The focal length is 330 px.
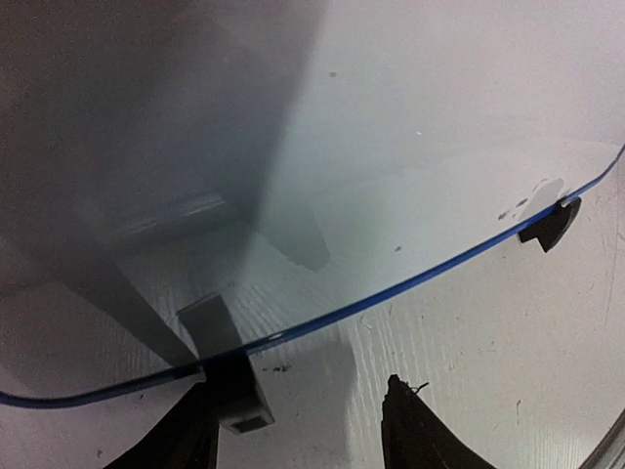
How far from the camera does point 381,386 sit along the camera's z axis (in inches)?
4.63

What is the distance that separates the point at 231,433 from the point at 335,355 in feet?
0.15

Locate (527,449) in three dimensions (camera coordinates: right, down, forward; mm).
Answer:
(133, 131, 136)

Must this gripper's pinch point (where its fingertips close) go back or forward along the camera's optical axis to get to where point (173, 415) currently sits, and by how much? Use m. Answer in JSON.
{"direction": "back", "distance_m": 0.020}

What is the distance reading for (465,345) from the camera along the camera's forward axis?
131mm

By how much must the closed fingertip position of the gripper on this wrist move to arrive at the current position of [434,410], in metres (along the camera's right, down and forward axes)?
(0.056, 0.027, 0.029)

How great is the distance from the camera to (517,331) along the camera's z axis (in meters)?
0.14

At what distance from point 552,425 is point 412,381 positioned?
0.13m

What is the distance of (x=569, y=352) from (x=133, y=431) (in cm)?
23.8

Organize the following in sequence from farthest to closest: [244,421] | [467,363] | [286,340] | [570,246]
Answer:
[570,246] → [467,363] → [286,340] → [244,421]

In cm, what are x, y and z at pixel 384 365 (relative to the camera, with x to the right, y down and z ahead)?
(3.1, 5.3, 11.9)

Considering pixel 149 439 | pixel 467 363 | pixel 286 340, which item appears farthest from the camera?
pixel 467 363

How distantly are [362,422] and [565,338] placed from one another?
0.15m

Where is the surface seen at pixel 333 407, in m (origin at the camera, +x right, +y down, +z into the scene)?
(0.011, 0.067, 0.111)

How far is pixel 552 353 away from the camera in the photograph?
149 mm

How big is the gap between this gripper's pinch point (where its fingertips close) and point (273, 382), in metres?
0.02

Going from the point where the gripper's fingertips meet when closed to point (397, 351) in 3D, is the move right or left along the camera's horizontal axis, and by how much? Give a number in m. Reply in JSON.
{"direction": "right", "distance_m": 0.037}

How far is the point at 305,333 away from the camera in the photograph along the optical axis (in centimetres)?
11.0

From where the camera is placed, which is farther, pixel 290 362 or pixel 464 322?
pixel 464 322

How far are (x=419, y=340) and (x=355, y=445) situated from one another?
5.0 cm

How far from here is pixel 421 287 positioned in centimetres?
12.9

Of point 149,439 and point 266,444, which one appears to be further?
point 266,444

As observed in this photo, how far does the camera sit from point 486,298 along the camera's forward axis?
138 millimetres

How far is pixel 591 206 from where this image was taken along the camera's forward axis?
0.18 metres

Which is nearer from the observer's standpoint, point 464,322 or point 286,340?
point 286,340

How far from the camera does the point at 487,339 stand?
135 mm

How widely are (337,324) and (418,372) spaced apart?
0.141 feet
